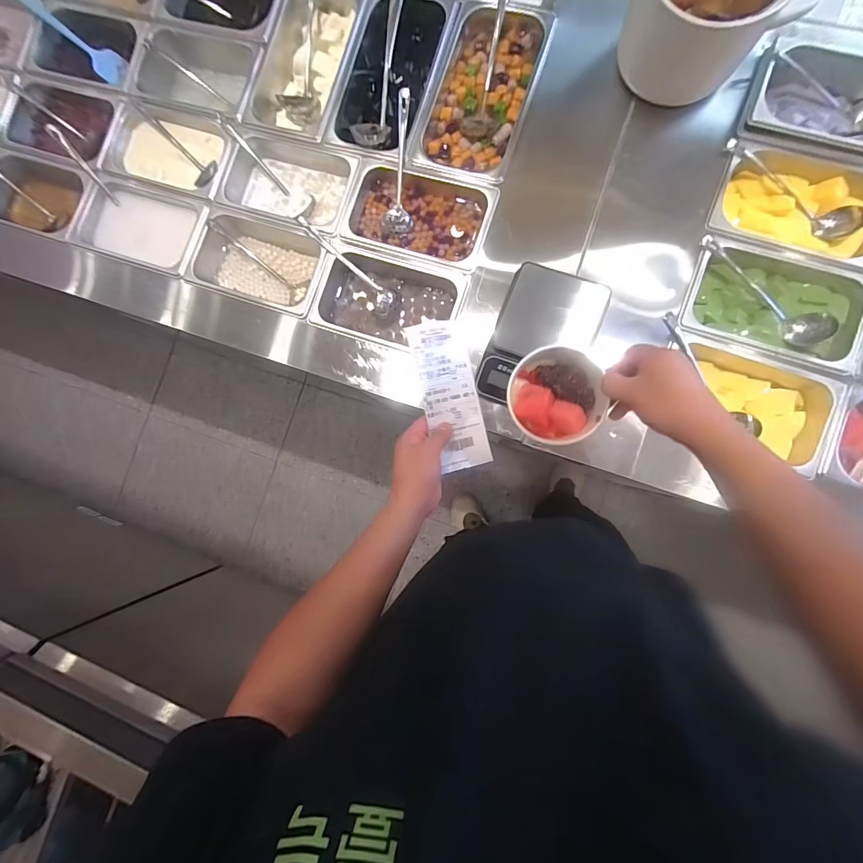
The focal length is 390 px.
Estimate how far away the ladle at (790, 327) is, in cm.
63.0
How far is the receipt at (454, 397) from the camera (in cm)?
50.7
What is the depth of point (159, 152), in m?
0.693
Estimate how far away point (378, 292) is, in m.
0.668
